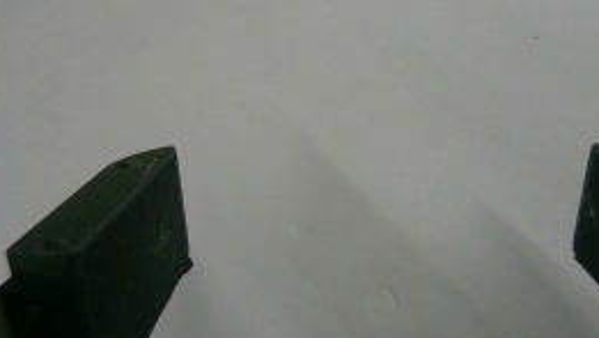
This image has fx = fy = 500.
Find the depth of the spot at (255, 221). 138 mm.
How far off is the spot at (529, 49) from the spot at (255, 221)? 94 mm.
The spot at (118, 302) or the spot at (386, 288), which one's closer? The spot at (118, 302).
